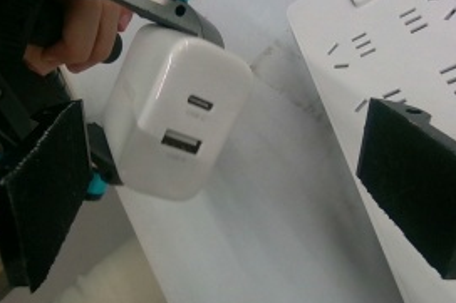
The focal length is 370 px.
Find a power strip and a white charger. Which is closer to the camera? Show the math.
Power strip: pixel (406, 37), depth ≈ 18.2 cm
White charger: pixel (181, 86), depth ≈ 10.3 cm
Depths: 10.3 < 18.2
Closer: white charger
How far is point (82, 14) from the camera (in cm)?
18.5
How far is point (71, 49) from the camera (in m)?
0.19
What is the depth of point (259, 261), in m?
0.20
